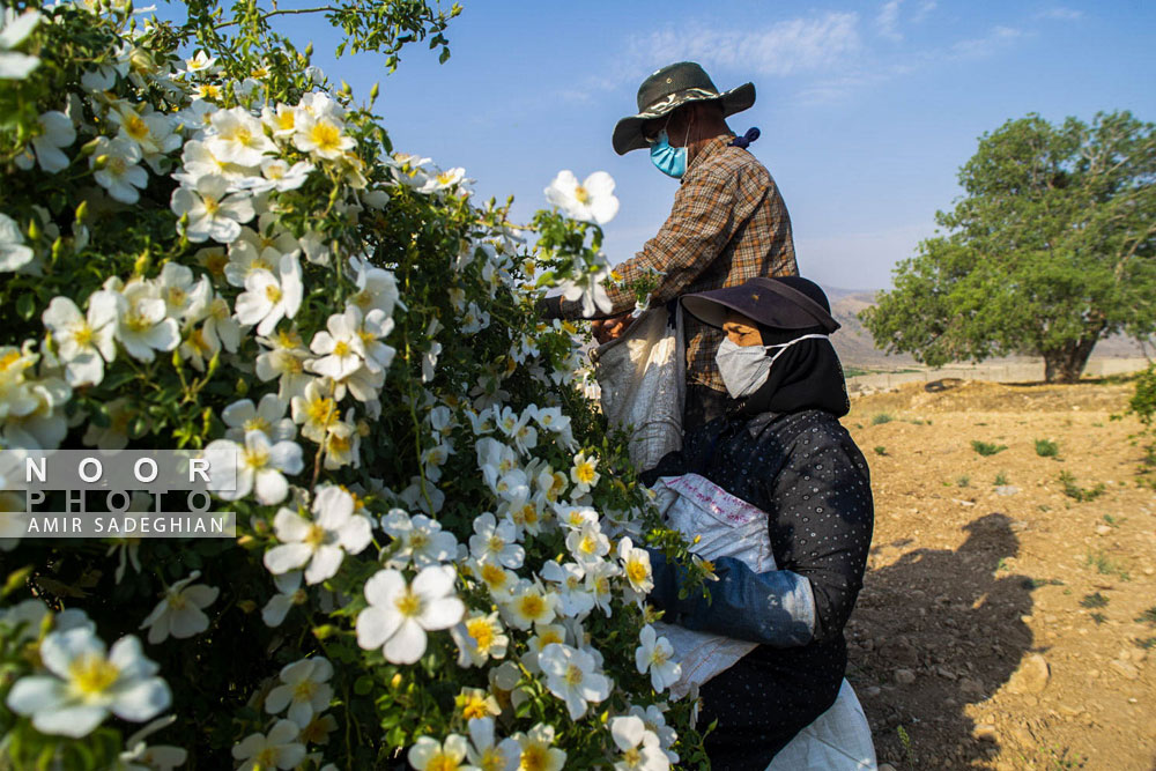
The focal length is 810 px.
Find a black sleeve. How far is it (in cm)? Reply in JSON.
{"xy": [824, 520], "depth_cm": 129.8}
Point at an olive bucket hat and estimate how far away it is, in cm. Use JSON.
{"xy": [673, 97], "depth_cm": 184.0}
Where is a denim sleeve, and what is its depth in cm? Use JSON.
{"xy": [739, 602], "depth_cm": 121.4}
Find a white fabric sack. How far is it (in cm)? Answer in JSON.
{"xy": [645, 384], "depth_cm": 157.9}
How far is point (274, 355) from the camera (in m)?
0.78
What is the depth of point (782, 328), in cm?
142.4
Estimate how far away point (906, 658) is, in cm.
229.4
